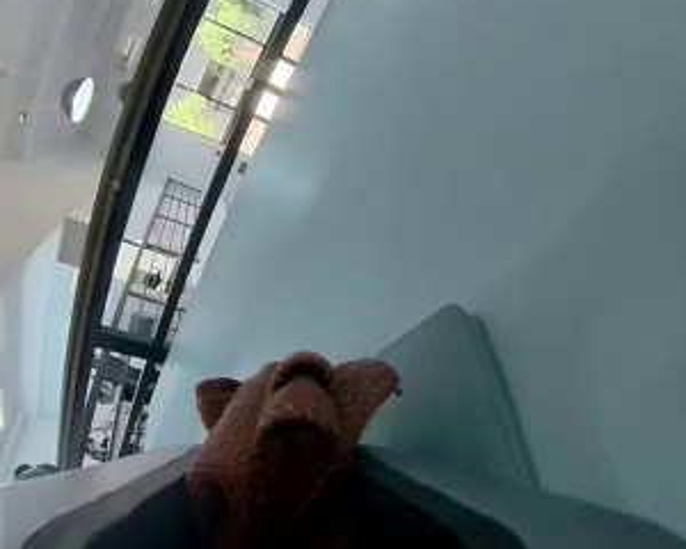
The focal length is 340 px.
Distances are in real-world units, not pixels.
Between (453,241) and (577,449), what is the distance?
0.094m

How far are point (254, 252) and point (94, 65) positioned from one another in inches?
247.66

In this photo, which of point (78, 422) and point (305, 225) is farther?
point (78, 422)

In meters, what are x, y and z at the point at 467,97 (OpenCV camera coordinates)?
(0.068, -0.093, 0.170)

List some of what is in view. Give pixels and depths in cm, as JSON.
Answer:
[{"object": "cloth", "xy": [277, 483], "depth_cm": 7.4}, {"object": "notebook", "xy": [472, 380], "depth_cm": 11.2}]

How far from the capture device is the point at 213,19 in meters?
5.084

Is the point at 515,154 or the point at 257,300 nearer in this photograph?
the point at 515,154

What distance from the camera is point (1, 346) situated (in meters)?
3.644

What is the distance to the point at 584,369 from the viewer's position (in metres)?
0.092

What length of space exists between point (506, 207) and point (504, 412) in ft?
0.254

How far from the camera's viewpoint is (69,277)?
4.256 metres

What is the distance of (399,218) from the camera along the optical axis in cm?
19.1

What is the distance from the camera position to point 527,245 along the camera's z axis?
122 mm

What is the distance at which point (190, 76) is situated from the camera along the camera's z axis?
5.459m

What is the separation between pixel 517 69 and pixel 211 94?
22.997 feet

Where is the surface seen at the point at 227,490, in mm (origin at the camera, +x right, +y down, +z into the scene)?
(-25, 51, 69)

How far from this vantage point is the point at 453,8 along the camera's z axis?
7.89 inches

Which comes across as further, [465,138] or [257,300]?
[257,300]
